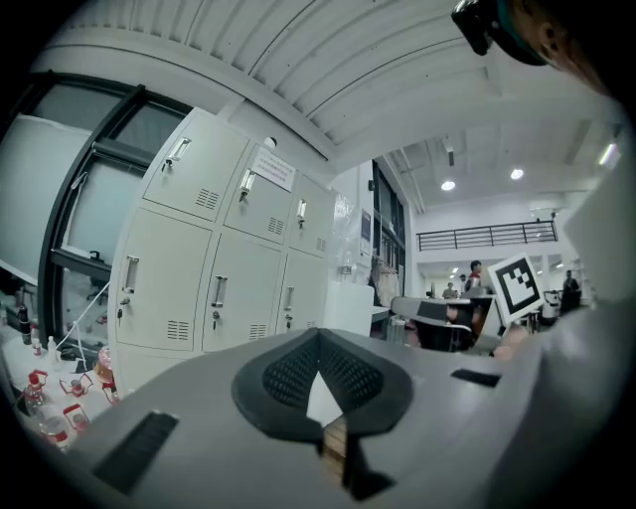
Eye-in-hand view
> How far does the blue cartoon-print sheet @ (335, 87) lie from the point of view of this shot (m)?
Not in this picture
> Find any lockers. Give the pixel, then the depth in m.
(214, 289), 0.45 meters
> Say the depth of the point at (418, 157). In m, please.
3.78 meters
> how far away is the point at (291, 138) from the camera in this shot
In m, please.
1.31 meters
